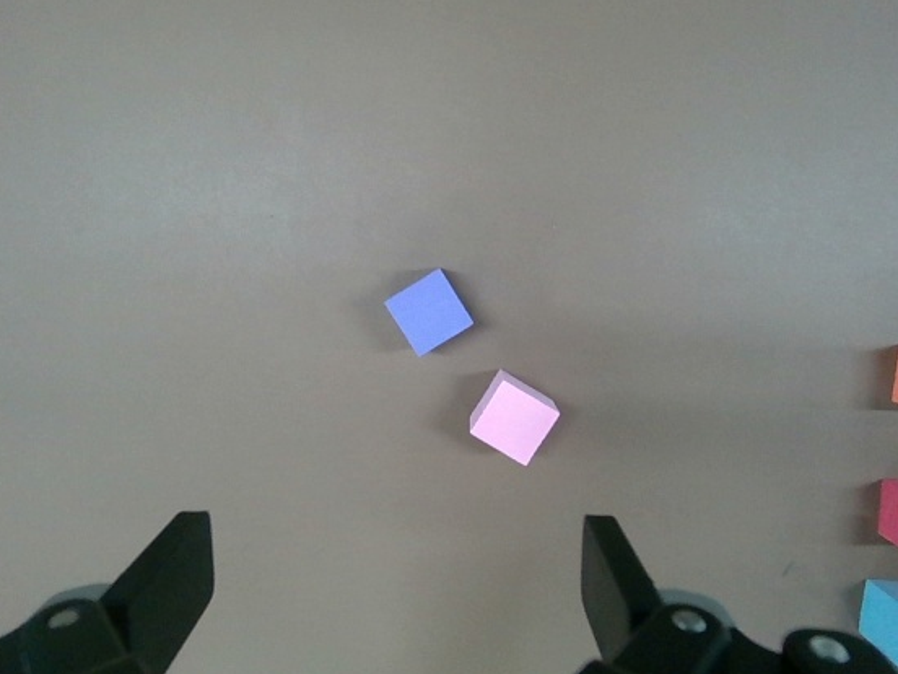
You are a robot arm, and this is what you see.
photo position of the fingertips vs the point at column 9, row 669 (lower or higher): higher
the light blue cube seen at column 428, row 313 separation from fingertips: 0.421m
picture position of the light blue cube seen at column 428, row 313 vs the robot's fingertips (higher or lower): higher
